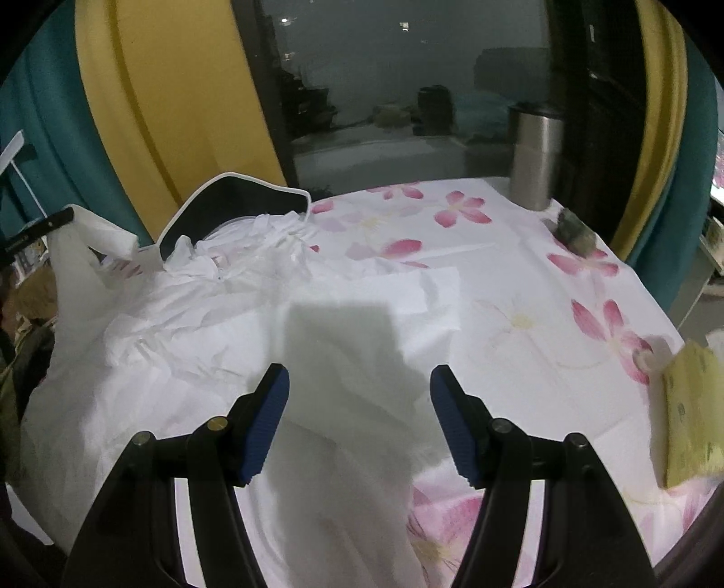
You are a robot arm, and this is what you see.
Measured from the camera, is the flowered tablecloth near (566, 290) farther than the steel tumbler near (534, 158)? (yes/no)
no
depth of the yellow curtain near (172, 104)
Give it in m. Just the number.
0.295
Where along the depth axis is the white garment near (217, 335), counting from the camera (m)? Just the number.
0.243
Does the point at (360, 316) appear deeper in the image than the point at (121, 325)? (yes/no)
no
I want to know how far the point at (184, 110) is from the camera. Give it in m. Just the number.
0.315
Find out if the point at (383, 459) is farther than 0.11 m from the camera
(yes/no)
yes
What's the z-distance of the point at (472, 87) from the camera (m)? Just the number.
0.546
